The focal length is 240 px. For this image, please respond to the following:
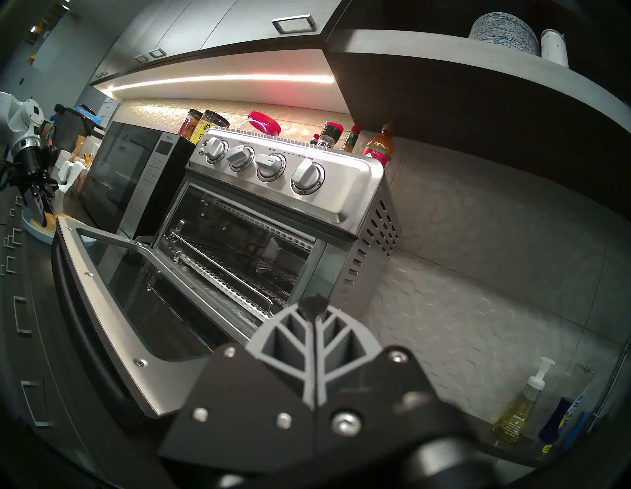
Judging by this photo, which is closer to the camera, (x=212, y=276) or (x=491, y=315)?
(x=212, y=276)

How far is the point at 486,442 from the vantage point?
1.251 ft

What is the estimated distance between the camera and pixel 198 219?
474 millimetres

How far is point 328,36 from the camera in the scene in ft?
1.518

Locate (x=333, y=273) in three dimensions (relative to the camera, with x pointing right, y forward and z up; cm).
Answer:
(2.7, 30.6, -4.5)

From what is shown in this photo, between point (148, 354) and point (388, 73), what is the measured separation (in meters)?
0.615

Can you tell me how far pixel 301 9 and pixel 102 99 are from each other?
2.460m

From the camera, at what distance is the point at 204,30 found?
0.685m

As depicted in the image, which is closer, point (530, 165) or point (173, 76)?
point (530, 165)

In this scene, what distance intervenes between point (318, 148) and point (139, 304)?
0.307 metres

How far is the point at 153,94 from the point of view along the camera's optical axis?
1.366 m

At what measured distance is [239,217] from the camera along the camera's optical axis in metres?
0.427

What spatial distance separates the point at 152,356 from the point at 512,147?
73.7cm

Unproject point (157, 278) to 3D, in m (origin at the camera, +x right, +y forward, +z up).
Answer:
(-0.249, 0.364, -0.065)

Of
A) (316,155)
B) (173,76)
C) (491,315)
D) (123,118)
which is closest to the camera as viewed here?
(316,155)

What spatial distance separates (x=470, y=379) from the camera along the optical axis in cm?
49.8

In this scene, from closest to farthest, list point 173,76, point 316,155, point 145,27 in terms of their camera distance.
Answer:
1. point 316,155
2. point 173,76
3. point 145,27

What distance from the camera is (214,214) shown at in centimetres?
45.9

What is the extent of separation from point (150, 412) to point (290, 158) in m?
0.336

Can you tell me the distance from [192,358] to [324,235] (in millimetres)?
206

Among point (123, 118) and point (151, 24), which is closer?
point (151, 24)

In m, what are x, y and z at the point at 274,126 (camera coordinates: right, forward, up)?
(-0.130, 0.801, 0.384)

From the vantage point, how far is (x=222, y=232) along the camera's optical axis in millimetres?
443
